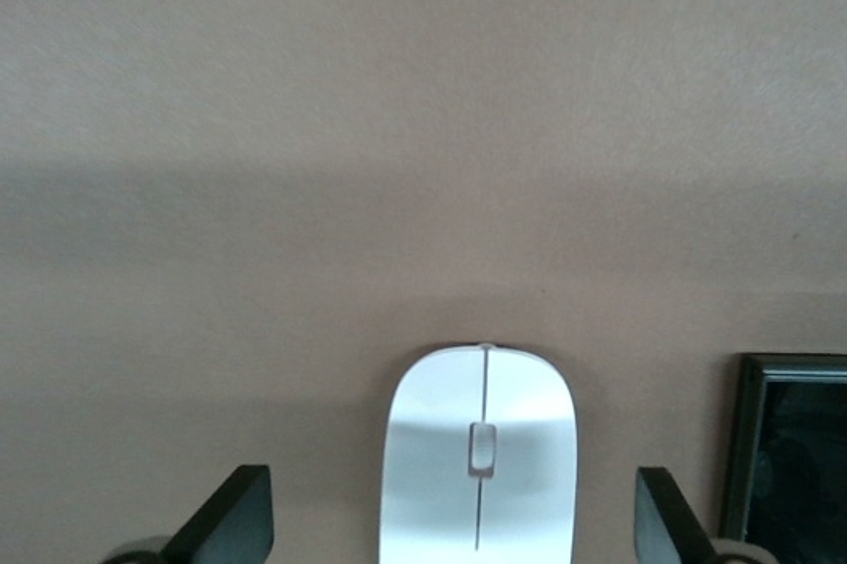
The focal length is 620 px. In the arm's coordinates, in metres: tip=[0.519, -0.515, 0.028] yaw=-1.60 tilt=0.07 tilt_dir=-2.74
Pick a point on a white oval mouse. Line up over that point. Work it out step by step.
White oval mouse: at (478, 496)
Going straight down, the gripper lands at: (454, 485)
Error right in the picture ≈ 0.006 m
Error up in the picture ≈ -0.003 m
Picture right, in the arm's axes = (cos(yaw), sin(yaw)) = (cos(-1.60), sin(-1.60)) = (-0.029, -1.000)
Picture up, in the arm's axes = (-sin(yaw), cos(yaw)) = (1.000, -0.029)
Move = error right · picture right + error up · picture up = 0.006 · (-0.029, -1.000) + (-0.003) · (1.000, -0.029) = (-0.003, -0.006) m
New position = tip + move = (0.519, -0.515) + (-0.003, -0.006) = (0.516, -0.521) m
Length of the move = √((-0.003)² + (-0.006)²) = 0.007 m
Lined up before moving (within 0.02 m)? 0.007 < 0.02, so yes
